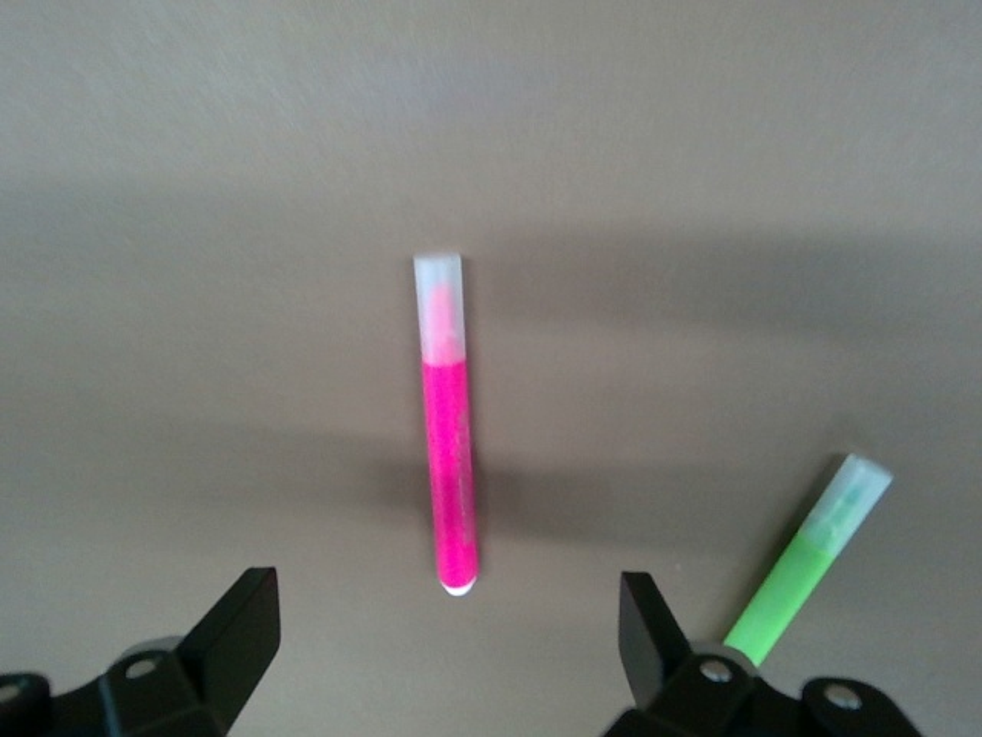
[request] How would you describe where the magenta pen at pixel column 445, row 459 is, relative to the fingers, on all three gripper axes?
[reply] left 0.6 centimeters, up 2.1 centimeters, forward 5.4 centimeters
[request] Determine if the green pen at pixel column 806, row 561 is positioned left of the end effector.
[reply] no
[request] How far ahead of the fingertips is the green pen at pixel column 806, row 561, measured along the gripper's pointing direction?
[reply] 5.3 centimeters
